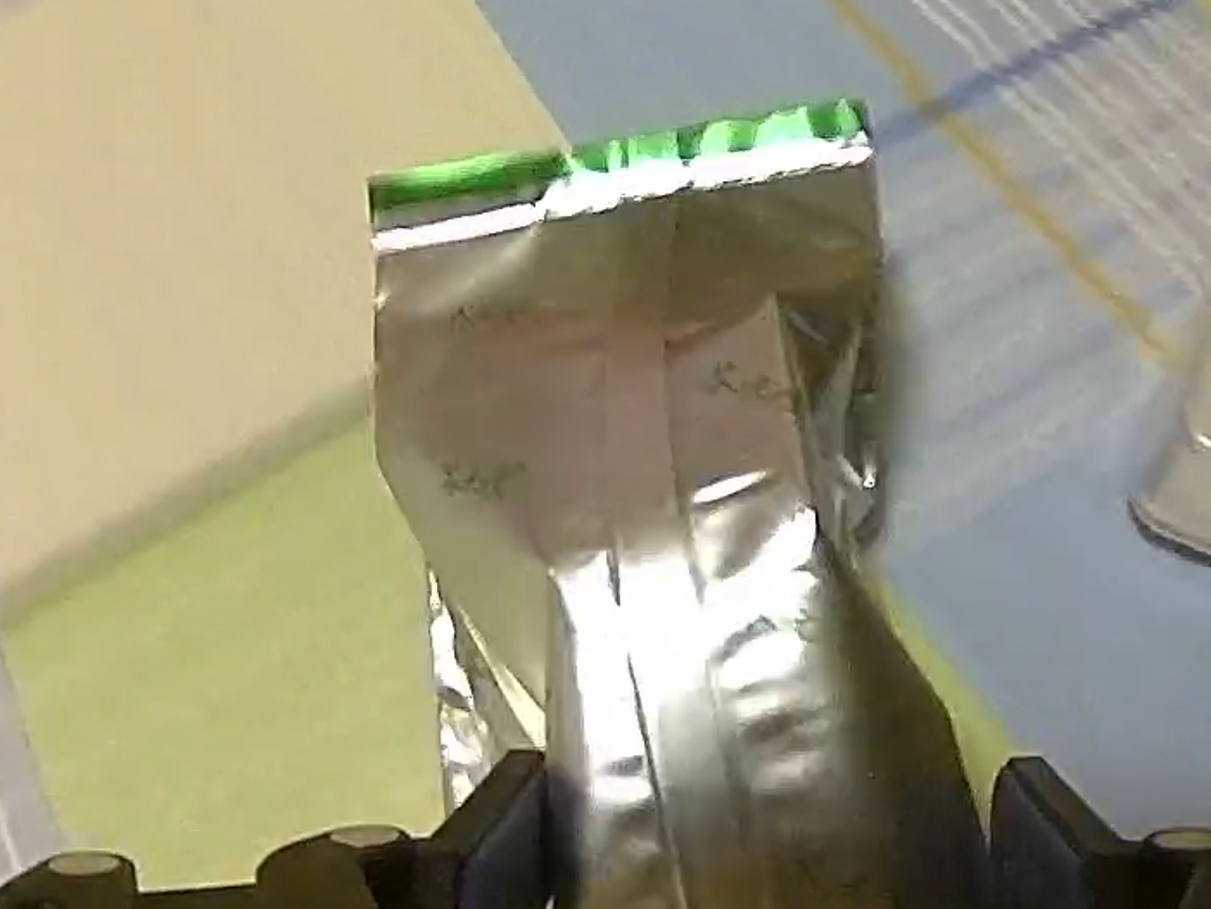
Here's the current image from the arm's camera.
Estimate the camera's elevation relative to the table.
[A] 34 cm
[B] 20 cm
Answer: B
